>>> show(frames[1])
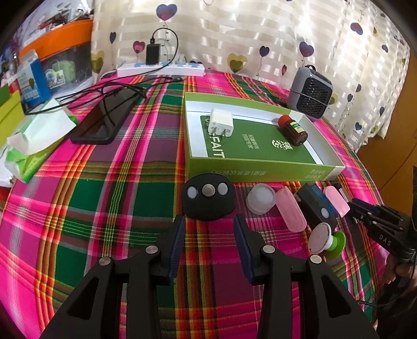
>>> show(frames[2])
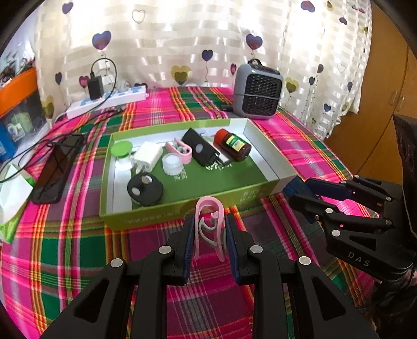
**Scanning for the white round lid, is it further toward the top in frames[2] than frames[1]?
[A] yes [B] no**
[A]

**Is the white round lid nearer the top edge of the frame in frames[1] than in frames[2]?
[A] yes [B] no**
[B]

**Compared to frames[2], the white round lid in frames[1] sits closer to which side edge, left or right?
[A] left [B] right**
[B]

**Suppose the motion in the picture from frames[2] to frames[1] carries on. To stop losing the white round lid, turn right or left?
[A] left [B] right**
[B]

